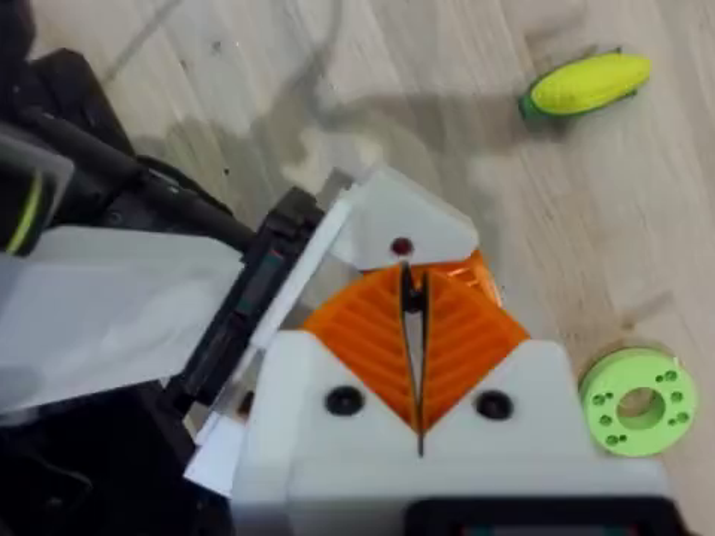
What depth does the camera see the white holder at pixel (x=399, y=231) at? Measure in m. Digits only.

0.219

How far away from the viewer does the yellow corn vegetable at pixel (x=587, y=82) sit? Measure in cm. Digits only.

34.5

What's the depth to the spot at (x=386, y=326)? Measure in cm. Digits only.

15.6

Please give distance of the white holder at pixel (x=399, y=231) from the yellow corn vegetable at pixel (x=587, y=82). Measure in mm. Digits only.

213

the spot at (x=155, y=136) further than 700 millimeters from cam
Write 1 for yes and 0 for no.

0

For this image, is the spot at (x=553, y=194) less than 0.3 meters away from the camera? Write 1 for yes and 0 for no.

0

